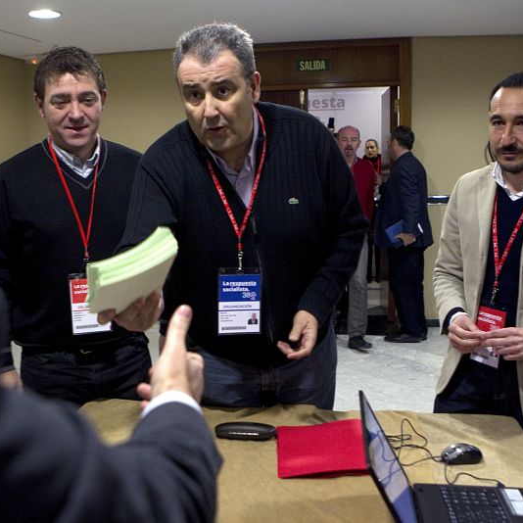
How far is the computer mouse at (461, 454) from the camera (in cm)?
145.3
